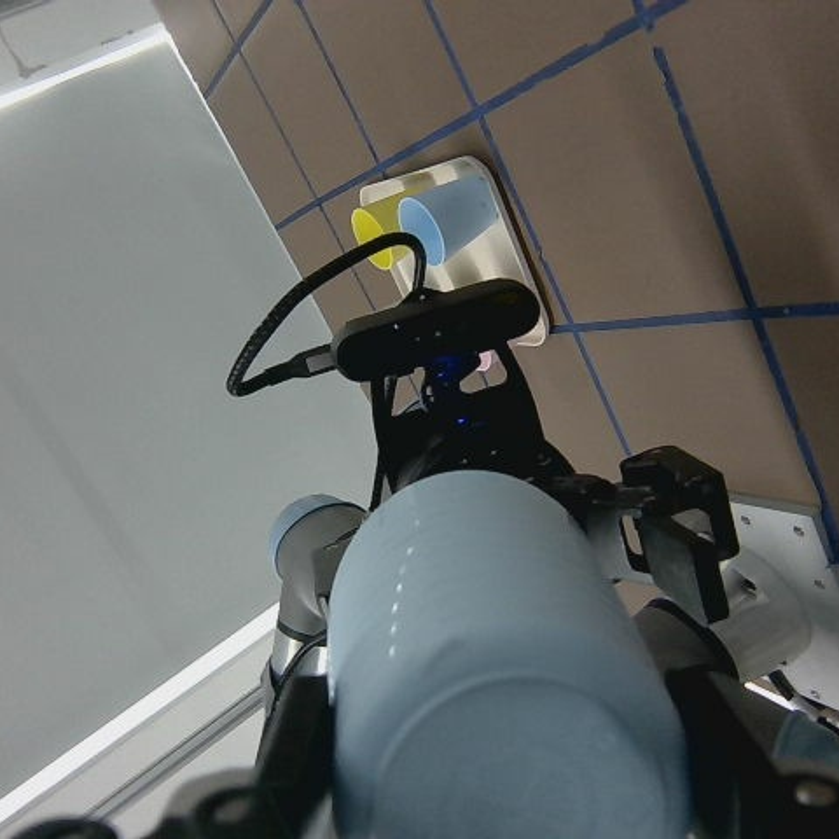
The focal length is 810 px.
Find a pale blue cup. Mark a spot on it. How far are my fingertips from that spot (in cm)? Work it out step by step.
Where the fingertips would meet: at (496, 712), depth ≈ 16.0 cm
Pale blue cup: at (451, 214), depth ≈ 81.5 cm
Forward = object depth - fingertip depth = 81.5 - 16.0 = 65.5 cm
Right of the fingertips ≈ 0.3 cm
Down from the fingertips ≈ -26.4 cm
Total distance = √(forward² + right² + down²) = √(65.5² + 0.3² + (-26.4)²) = 70.6 cm
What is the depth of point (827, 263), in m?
0.575
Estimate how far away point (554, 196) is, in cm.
77.4
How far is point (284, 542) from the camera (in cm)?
58.7
